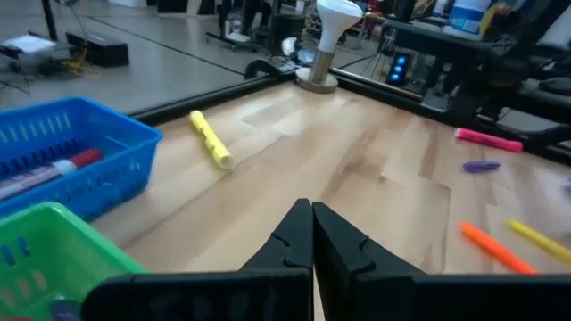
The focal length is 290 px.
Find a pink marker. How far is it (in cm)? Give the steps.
Pixel: (465, 134)
Edges: (455, 132), (522, 148)
Size in pixels = sqrt((522 - 455)^2 + (148 - 132)^2) = 69 px
Real size: about 12.6 cm
Depth = focal length * real size / size in pixels = 290 * 12.6 / 69 = 53.0 cm
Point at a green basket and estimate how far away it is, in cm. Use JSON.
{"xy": [58, 257], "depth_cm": 16.8}
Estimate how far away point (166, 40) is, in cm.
384.2
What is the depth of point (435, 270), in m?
0.253
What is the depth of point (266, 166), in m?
0.341
